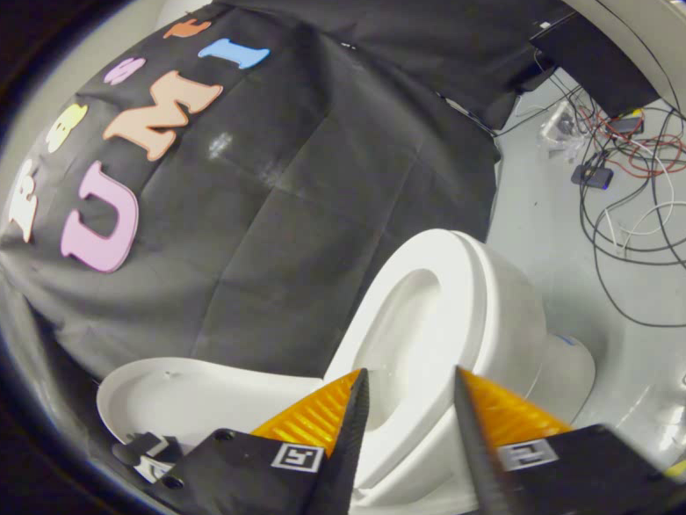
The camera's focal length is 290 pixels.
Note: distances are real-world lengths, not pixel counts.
How far apart, point to point, are pixel 406,215 and pixel 524,212? -> 359 mm.
Camera-to-pixel 434,162 range? -> 913 mm.
Looking at this photo, what's the depth of pixel 645,358? -> 224 mm.
Pick the farther one: pixel 524,212 or pixel 382,87. -> Pixel 382,87.
What depth would a depth sensor at the camera report for pixel 624,319? -> 295 mm.
